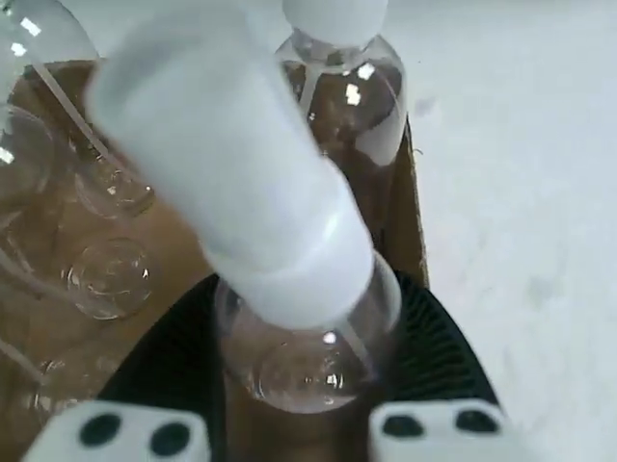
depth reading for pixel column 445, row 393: 3.4 inches.
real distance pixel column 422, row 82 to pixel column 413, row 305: 6.9 inches.
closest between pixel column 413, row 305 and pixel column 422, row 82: Pixel column 413, row 305.
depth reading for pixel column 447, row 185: 8.5 inches.
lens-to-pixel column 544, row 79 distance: 9.8 inches.
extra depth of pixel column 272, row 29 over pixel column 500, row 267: 3.1 inches.
